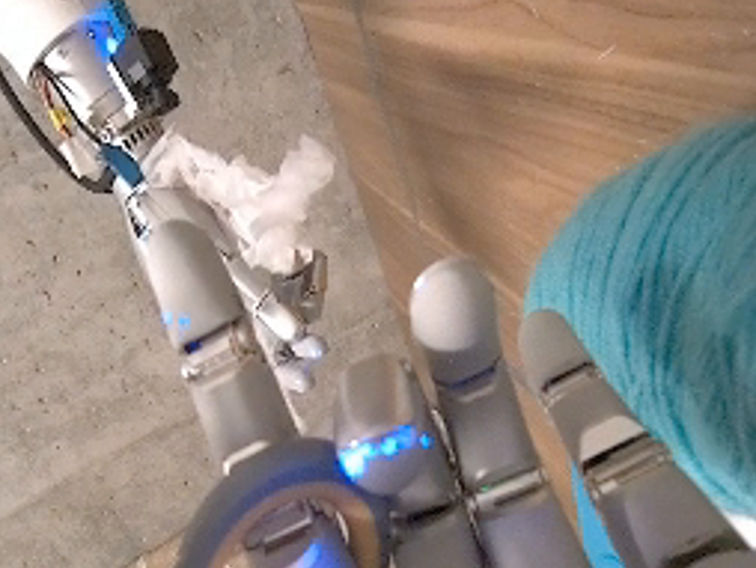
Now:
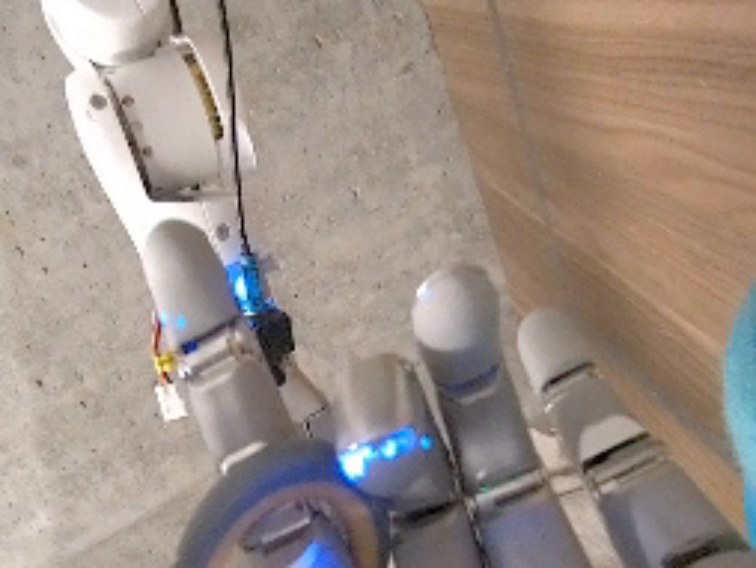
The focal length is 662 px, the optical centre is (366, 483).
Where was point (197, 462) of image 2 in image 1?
[84, 447]
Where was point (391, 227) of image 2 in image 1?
hidden
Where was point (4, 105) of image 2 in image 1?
out of view
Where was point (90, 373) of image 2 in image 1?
out of view
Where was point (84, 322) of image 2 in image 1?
out of view
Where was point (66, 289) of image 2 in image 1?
out of view
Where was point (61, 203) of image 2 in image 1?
out of view
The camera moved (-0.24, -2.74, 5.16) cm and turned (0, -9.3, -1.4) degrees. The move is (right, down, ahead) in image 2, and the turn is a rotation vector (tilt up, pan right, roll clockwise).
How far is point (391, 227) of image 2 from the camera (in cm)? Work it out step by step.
In image 1: hidden, so can't triangulate
Depth ~ 80.5 cm
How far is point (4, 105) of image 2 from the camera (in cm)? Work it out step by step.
In image 1: out of view, so can't triangulate
Depth ~ 67.7 cm
